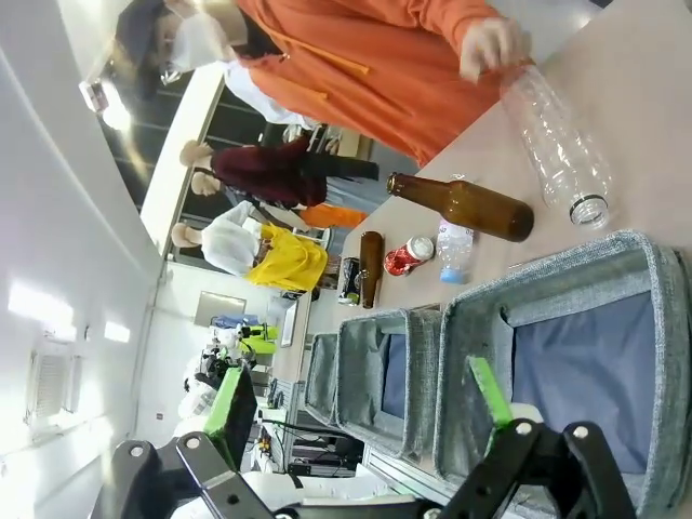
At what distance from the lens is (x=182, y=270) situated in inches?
181.38

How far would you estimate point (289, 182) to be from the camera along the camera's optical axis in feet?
7.057

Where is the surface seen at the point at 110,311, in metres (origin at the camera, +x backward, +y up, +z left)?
(-3.317, -0.441, 2.287)

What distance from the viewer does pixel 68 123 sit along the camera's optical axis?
2.116 metres

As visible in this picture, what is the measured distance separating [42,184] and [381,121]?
2.358 metres

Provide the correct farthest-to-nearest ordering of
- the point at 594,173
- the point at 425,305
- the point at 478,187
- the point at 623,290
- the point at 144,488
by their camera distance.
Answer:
the point at 425,305 → the point at 478,187 → the point at 594,173 → the point at 623,290 → the point at 144,488

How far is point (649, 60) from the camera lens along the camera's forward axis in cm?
28.0

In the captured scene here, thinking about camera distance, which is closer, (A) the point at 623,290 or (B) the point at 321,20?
(A) the point at 623,290

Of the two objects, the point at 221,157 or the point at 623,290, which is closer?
the point at 623,290

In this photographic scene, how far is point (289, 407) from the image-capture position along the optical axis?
2686mm

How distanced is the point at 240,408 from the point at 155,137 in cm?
445.4

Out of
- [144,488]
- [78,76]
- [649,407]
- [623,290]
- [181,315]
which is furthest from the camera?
[181,315]

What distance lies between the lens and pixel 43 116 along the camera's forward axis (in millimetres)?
1789

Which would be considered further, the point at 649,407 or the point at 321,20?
the point at 321,20

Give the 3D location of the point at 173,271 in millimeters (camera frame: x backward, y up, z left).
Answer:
(-4583, -68, 2163)

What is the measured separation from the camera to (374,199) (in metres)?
2.553

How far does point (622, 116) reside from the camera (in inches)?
12.70

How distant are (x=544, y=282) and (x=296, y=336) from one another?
2714mm

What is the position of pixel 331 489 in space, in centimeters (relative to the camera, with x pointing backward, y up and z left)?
(-96.2, -61.4, 4.2)

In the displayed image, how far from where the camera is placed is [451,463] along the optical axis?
1.340 ft

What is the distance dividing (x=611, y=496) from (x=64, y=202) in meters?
3.090

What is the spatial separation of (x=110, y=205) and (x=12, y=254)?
58.41 inches

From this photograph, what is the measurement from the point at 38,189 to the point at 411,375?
2.564m
